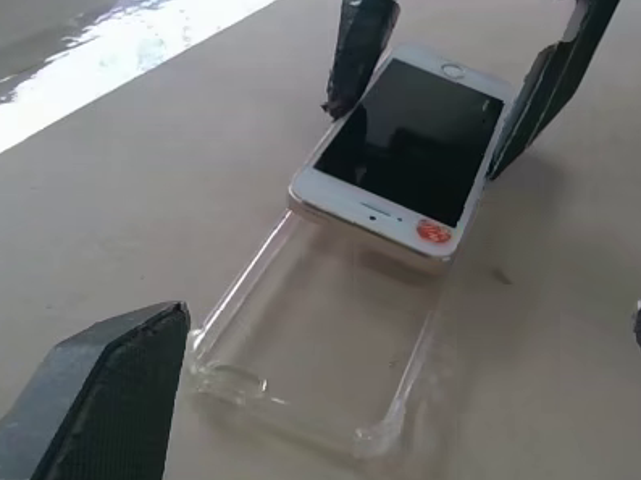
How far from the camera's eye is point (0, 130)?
220 mm

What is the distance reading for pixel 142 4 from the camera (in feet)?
0.99

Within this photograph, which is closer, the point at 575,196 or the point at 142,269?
the point at 142,269

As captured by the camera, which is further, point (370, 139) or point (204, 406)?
point (370, 139)

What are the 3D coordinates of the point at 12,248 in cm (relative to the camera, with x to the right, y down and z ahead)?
(-8.6, 0.2, 18.2)

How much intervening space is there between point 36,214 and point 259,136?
0.271 ft

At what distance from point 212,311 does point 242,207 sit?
4.5 centimetres

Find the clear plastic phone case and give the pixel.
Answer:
(320, 356)

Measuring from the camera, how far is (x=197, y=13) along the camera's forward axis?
301mm

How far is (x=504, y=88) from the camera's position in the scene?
25.5cm

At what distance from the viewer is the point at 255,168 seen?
0.22m

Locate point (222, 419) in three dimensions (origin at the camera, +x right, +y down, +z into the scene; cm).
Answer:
(-2.3, 4.3, 15.1)

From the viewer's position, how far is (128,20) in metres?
0.29

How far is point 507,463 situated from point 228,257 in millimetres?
97

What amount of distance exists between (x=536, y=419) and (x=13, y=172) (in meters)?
0.17

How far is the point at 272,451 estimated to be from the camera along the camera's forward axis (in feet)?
0.48

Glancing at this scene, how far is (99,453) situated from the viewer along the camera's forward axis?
0.223 feet

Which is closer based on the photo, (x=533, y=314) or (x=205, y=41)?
(x=533, y=314)
